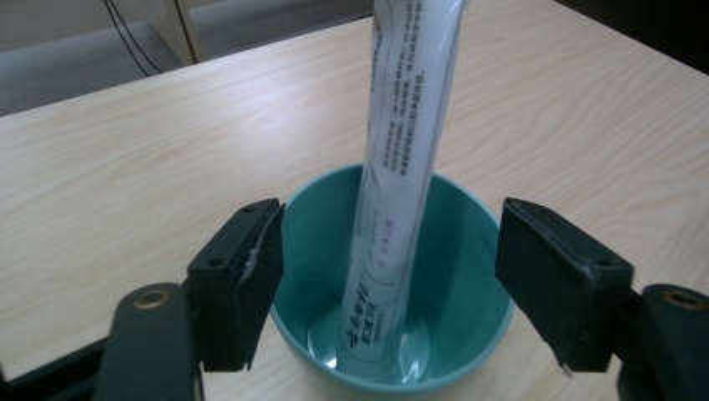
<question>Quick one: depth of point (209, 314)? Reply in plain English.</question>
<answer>Point (209, 314) is at a depth of 69 mm.</answer>
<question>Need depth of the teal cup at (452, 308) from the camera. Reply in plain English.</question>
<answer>The image puts the teal cup at (452, 308) at a depth of 171 mm.</answer>
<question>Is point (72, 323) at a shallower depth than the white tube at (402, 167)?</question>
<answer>No</answer>
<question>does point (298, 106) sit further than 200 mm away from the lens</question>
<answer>Yes</answer>
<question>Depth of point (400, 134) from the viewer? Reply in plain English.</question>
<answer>Along the camera's viewing axis, point (400, 134) is 112 mm out.</answer>
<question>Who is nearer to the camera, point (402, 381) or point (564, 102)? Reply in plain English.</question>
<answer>Comparing point (402, 381) and point (564, 102), the smaller distance from the camera belongs to point (402, 381).</answer>
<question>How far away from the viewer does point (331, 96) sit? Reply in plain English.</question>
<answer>The range from the camera to point (331, 96) is 339 mm.</answer>
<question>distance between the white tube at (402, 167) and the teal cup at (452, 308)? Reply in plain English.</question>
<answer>Measured point to point, the white tube at (402, 167) and the teal cup at (452, 308) are 89 mm apart.</answer>
